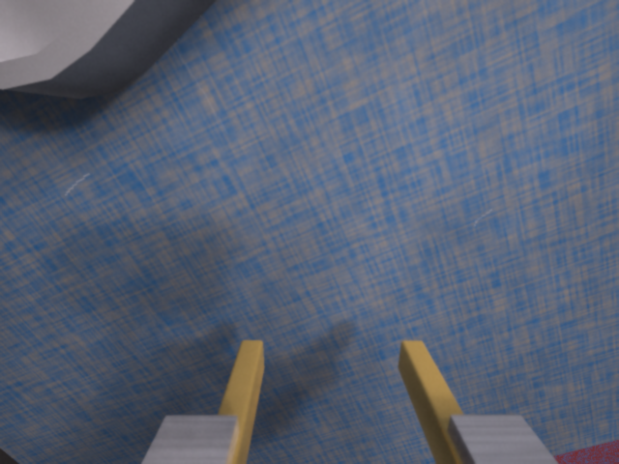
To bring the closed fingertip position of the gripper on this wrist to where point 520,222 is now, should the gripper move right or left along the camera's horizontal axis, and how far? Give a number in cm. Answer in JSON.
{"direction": "right", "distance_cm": 9.3}

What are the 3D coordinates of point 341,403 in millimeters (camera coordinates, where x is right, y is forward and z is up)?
(20, 179, -108)

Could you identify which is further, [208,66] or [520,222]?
[520,222]

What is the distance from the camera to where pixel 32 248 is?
0.14 m

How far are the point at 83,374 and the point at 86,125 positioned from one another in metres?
0.15

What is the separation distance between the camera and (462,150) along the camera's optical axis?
125mm

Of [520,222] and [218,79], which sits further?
[520,222]

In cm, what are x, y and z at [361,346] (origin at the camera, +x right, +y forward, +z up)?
(3.0, 16.3, -6.6)

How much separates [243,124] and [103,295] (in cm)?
11.9

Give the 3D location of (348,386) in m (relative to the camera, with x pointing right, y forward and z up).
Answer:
(0.024, 0.174, -0.095)

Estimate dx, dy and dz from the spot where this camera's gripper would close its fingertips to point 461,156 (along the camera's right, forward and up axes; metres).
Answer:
(0.059, 0.012, 0.082)

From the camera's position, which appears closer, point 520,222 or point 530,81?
point 530,81

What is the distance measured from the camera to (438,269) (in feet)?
0.48

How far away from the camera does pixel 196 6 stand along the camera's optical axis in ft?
0.34

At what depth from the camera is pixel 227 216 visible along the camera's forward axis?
137 mm

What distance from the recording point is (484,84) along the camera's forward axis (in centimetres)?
11.6

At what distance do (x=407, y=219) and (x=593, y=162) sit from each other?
3.31 inches

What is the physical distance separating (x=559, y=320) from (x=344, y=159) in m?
0.15

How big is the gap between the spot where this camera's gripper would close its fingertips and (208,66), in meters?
0.13

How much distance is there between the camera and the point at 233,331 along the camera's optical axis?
16.0 centimetres

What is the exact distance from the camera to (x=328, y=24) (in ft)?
0.36

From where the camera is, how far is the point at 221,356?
166mm

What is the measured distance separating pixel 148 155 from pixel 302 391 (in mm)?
157

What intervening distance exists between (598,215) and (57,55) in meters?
0.22
